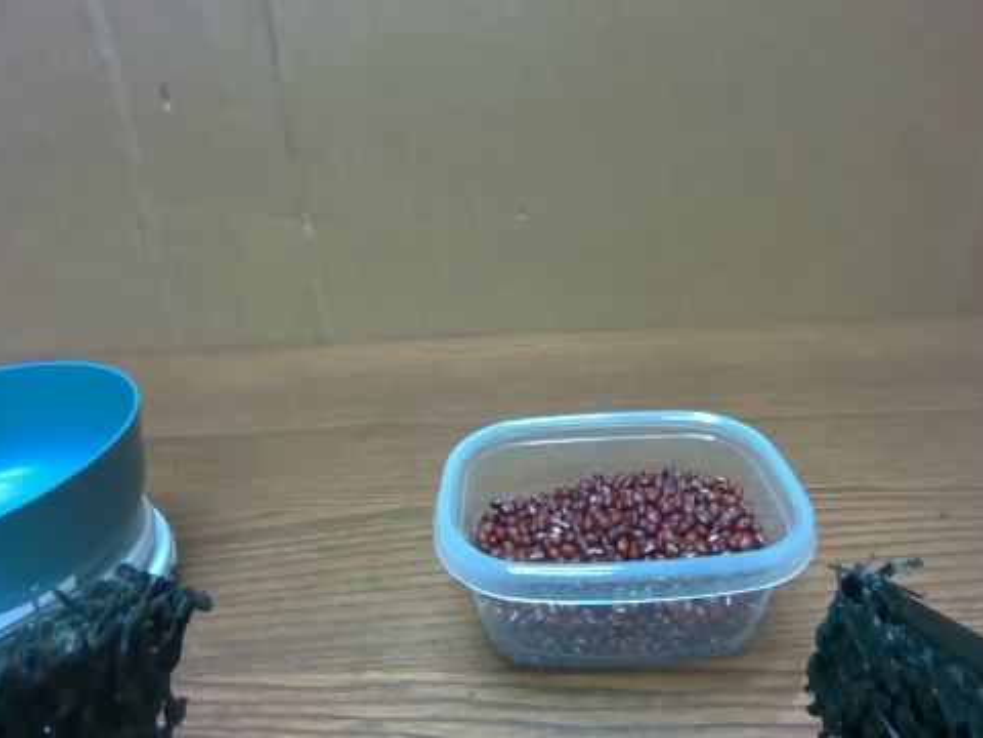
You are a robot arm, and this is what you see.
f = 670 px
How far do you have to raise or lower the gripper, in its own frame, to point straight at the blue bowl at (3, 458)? Down by 129 mm
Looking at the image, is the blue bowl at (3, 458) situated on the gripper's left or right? left
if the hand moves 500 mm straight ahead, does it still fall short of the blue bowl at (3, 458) No
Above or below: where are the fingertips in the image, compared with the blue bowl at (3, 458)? Below
